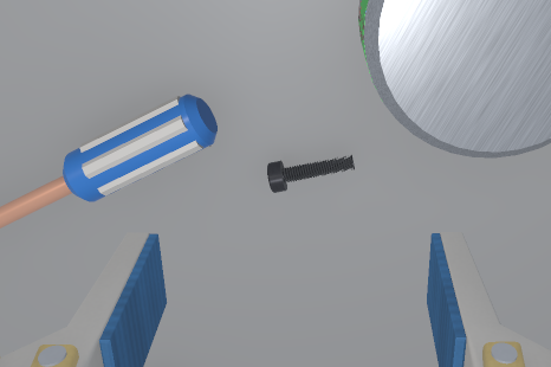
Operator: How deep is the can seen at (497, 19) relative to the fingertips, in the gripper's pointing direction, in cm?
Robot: Approximately 5.6 centimeters.
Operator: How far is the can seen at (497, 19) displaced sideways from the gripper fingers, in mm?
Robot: Right 58 millimeters.
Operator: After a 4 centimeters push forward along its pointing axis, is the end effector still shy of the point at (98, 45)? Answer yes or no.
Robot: Yes.
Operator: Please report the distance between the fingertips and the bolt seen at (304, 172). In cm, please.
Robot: Approximately 8.1 centimeters.
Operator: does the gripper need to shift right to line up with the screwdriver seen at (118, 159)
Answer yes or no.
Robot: No.
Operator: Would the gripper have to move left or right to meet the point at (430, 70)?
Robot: Right.
